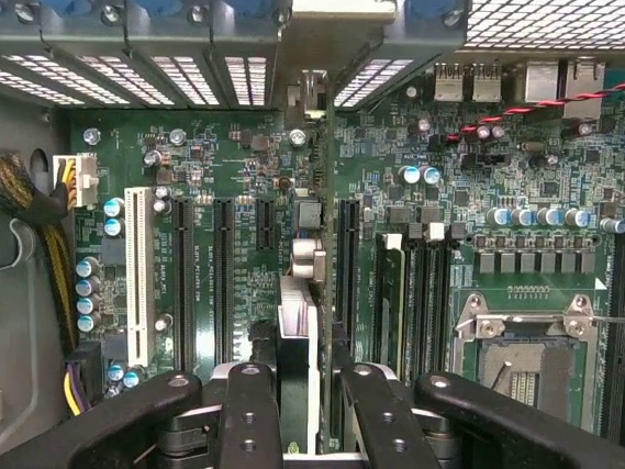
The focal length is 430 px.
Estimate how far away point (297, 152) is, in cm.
21.4
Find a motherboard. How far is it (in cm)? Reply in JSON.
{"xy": [475, 230], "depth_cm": 21.9}
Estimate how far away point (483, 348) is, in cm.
22.1
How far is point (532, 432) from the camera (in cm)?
8.2
